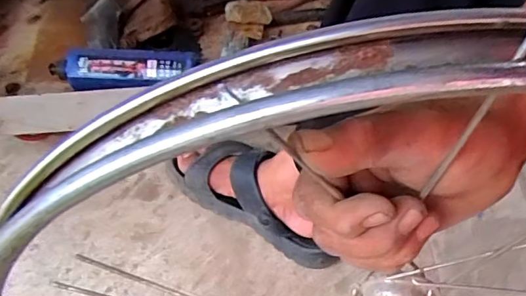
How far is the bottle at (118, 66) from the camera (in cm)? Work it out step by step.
Edge pixels: (53, 70), (200, 61)
True size ≈ 20.3 cm
Apparent size = √((200 - 53)² + (70 - 61)²) = 147 px
Focal length ≈ 480 px
Depth = focal length · true size / apparent size = 480 · 20.3 / 147 = 66.3 cm
